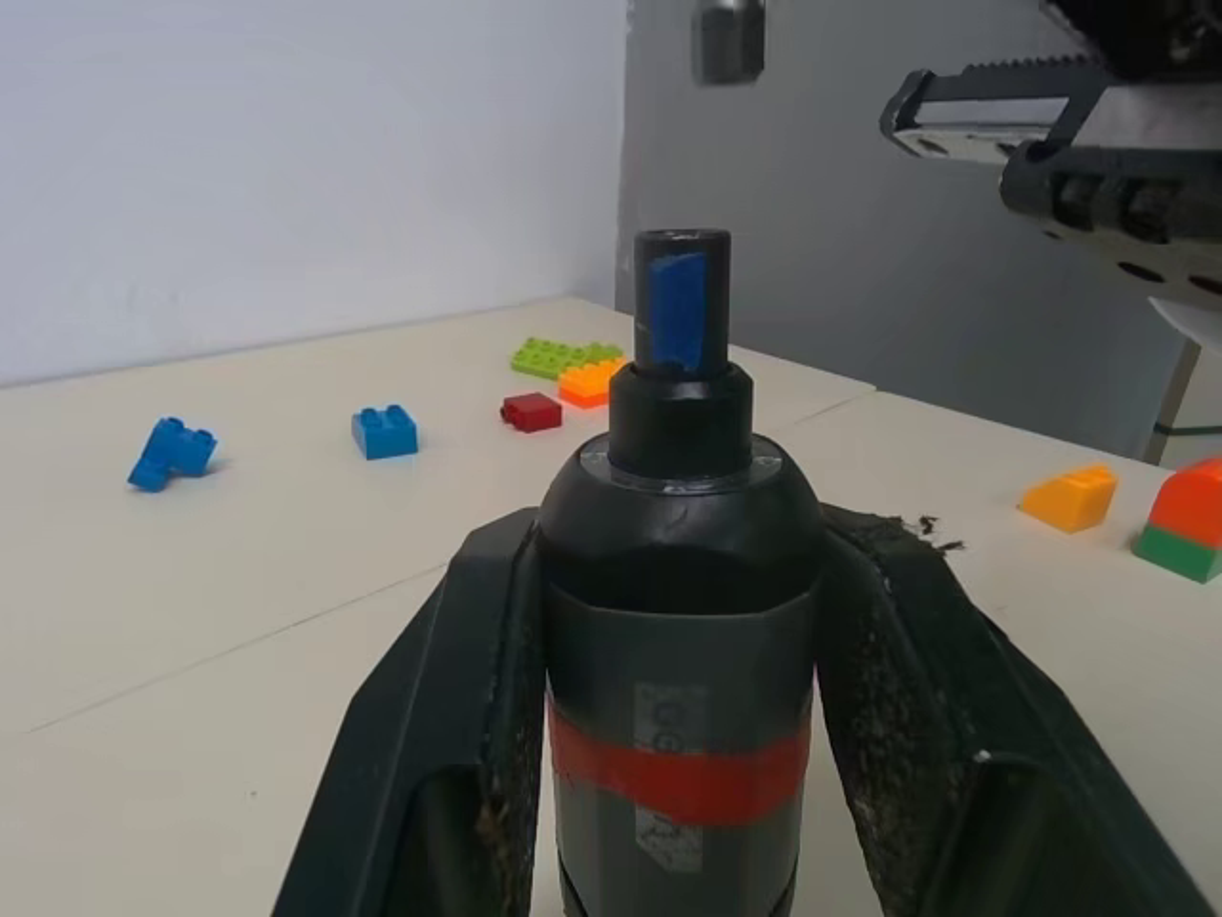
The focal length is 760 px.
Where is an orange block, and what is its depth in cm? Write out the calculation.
Location: (1072, 501)
Opposite edges: (1033, 515), (1116, 488)
Size in pixels = sqrt((1116 - 1033)**2 + (515 - 488)**2) = 87 px
True size ~ 4.6 cm
Depth = focal length * true size / size in pixels = 760 * 4.6 / 87 = 40.2 cm
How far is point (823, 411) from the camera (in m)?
0.58
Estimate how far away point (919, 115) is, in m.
0.12
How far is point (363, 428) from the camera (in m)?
0.44
